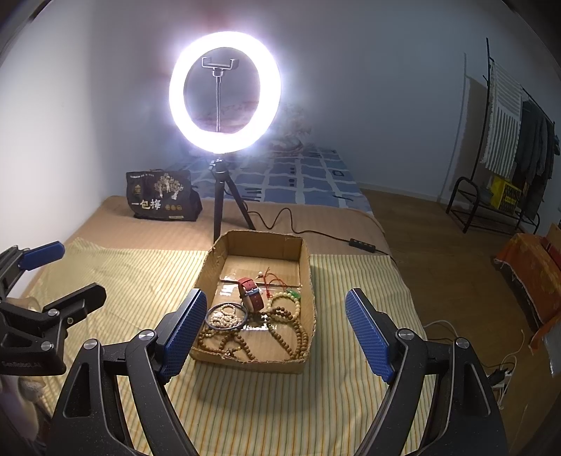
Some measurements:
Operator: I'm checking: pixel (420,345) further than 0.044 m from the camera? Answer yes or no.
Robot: yes
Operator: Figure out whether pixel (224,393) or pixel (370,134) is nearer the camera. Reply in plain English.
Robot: Pretty sure it's pixel (224,393).
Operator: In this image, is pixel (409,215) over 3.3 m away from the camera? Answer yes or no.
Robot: no
